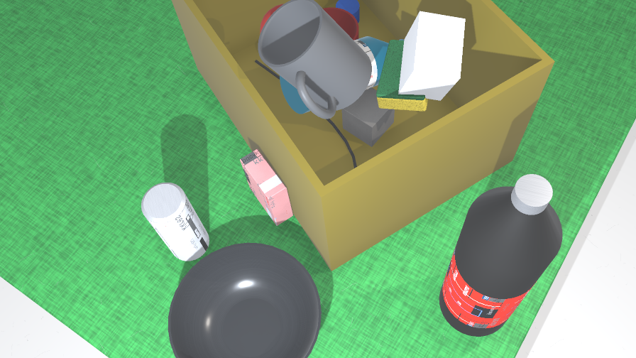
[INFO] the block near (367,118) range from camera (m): 0.854
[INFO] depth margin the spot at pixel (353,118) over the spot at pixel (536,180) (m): 0.352
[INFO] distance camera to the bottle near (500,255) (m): 0.552
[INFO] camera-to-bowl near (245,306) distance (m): 0.795
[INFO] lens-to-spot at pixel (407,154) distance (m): 0.655
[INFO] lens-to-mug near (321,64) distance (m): 0.668
